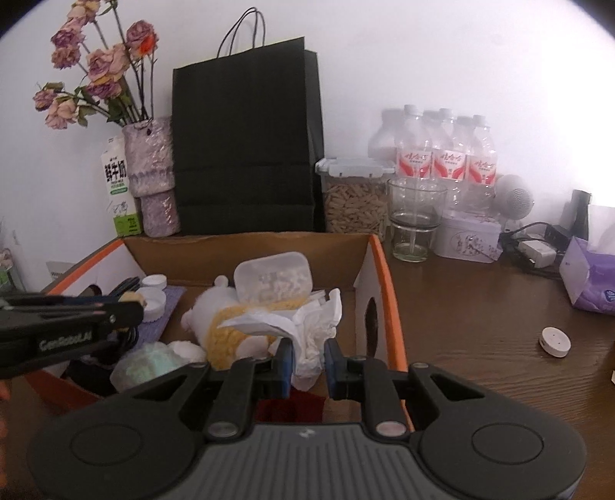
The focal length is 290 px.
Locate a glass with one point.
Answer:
(413, 219)

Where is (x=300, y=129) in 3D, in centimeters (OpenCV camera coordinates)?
(-1.1, -21.2, 37.0)

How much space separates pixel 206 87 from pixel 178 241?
0.28 metres

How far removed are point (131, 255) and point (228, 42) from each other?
17.35 inches

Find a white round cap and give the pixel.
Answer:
(555, 342)

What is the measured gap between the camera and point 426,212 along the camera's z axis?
0.40 m

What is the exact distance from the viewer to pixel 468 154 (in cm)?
39.9

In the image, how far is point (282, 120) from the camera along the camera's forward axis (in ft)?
1.22

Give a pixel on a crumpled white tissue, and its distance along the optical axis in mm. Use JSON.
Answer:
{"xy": [308, 326], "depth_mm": 148}

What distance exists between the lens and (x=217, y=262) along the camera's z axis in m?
0.33

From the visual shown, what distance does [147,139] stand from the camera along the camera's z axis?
0.42 meters

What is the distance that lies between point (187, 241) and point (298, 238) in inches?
5.38

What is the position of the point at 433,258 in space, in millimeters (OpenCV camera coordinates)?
(186, -28, 398)

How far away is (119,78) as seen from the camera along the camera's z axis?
0.31 metres

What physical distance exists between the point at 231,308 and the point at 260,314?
70mm

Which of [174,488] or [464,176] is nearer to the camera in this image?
[174,488]

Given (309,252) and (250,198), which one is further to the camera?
(250,198)

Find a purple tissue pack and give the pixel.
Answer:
(587, 277)

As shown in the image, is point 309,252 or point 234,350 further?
point 309,252

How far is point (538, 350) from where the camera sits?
217 millimetres

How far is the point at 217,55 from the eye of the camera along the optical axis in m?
0.41
